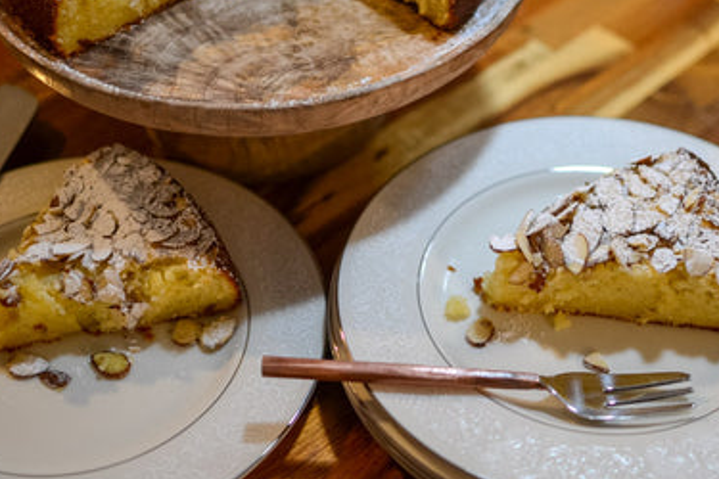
<question>Guess the length of the copper fork handle. In centimeters, please. A rough figure will do.</question>
<answer>10</answer>
<question>How far is the fork at (560,386) from me, looking through this camera? In centimeters, please. A rough figure will do.</question>
<answer>46</answer>
<question>Can u tell how long the fork tine at (641,380) is
In centimeters, please. A rough figure will do.</question>
<answer>3</answer>
<question>Where along the depth axis is the fork tine at (641,380), counting from the camera? In centimeters, please. A rough figure will do.</question>
<answer>46</answer>
<question>Give me the longest visible dimension of the fork at (560,386). In centimeters, please. A rough figure will do.</question>
<answer>15</answer>
<question>Tell me the distance between the cake slice at (637,253) and the copper fork handle at (394,372). In centimeters, please. A rough figure will do.</question>
<answer>10</answer>
